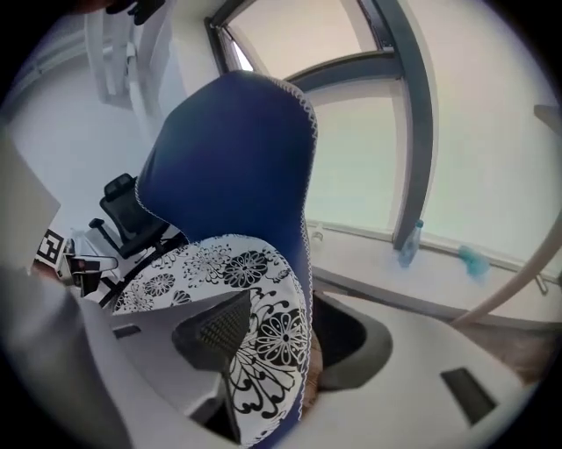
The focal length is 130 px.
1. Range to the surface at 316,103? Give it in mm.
~463 mm
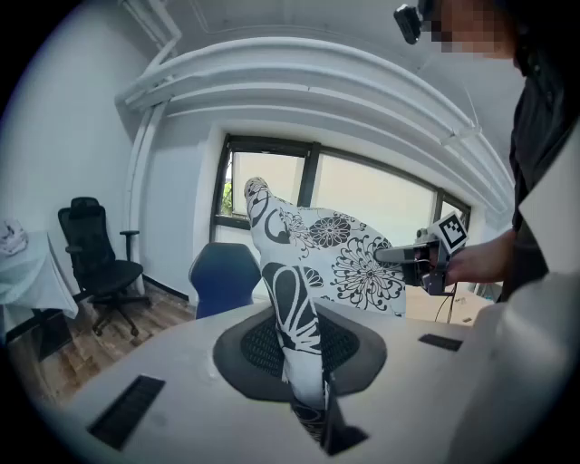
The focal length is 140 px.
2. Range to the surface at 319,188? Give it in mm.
~1099 mm
